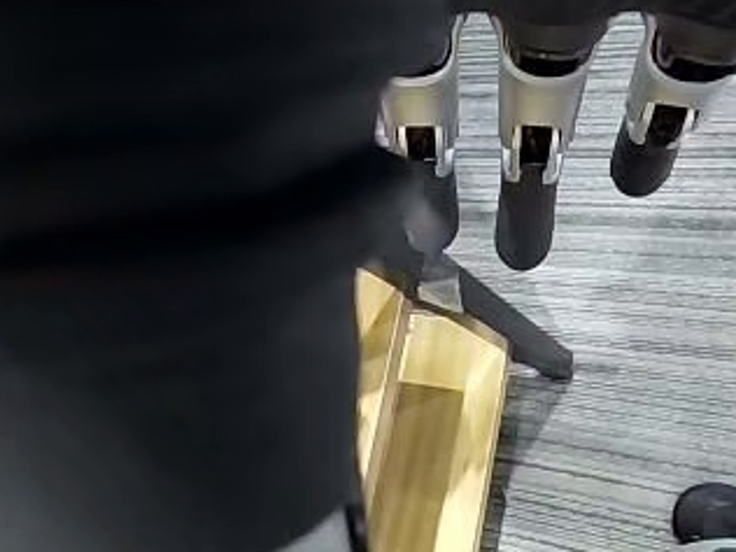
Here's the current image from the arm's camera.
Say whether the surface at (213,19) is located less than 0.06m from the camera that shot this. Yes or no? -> yes
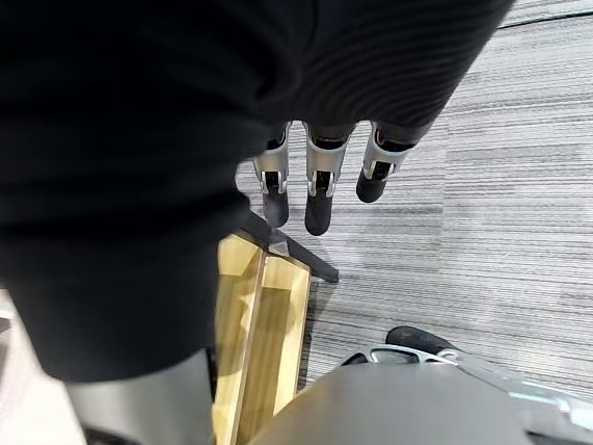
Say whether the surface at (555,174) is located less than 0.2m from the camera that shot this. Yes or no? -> no
